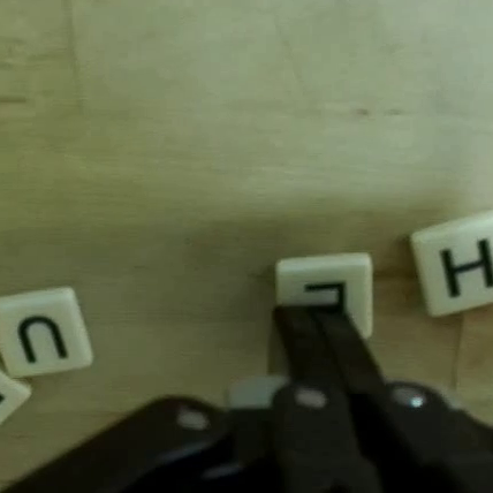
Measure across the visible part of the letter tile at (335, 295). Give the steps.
True span ≈ 1.9 cm
Opposite edges: (275, 295), (373, 295)
Span in pixels = 373 − 275 = 98 px
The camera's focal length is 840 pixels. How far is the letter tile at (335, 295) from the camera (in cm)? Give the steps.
Distance from the camera = focal length × true span ÷ span in pixels = 840 × 1.9 ÷ 98 = 16.3 cm
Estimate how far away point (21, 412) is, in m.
0.194
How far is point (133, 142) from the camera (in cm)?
15.9
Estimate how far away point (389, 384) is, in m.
0.132
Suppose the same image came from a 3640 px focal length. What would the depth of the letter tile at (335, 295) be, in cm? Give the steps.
Distance from the camera = focal length × true span ÷ span in pixels = 3640 × 1.9 ÷ 98 = 70.6 cm
